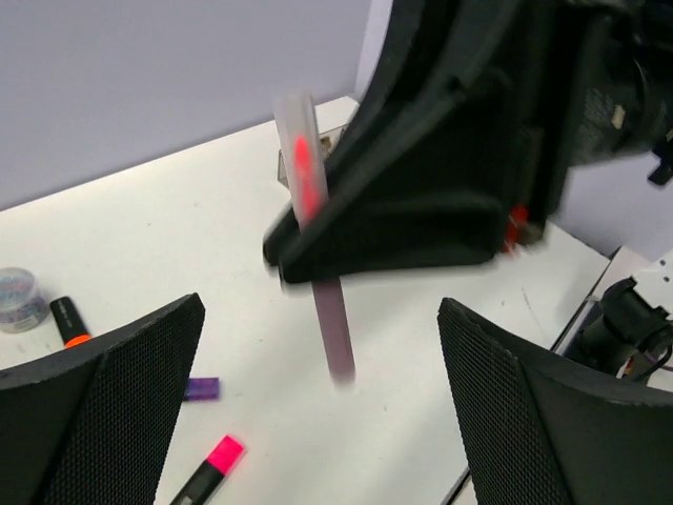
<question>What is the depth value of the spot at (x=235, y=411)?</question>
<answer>19 inches.</answer>
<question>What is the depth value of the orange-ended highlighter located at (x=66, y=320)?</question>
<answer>19 inches.</answer>
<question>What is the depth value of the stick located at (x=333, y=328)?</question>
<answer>6 inches.</answer>
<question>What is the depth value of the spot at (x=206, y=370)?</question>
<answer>20 inches.</answer>
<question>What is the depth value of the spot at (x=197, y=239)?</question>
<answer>25 inches.</answer>
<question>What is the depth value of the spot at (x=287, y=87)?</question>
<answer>35 inches.</answer>
